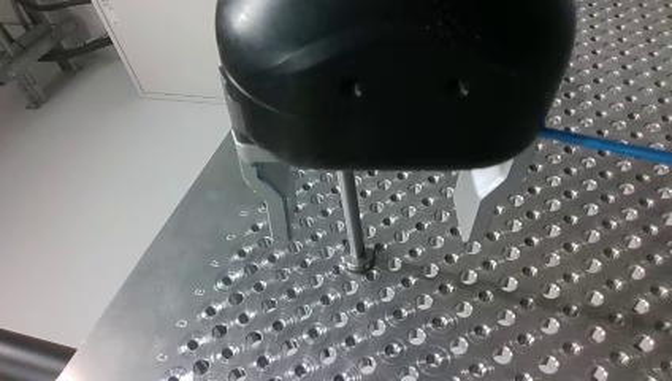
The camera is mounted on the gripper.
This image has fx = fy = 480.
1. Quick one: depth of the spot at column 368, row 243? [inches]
It's about 11.1 inches away.
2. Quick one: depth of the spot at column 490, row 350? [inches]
It's about 9.0 inches away.
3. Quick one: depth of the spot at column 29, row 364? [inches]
It's about 11.3 inches away.
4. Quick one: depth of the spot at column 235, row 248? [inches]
It's about 11.5 inches away.
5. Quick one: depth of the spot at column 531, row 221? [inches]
It's about 10.9 inches away.
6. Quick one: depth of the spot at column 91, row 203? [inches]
It's about 55.0 inches away.
